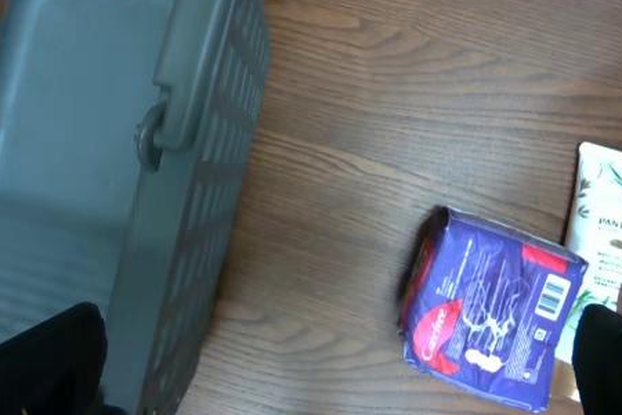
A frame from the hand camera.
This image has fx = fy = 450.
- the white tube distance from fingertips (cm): 38
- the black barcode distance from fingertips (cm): 31
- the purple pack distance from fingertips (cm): 29
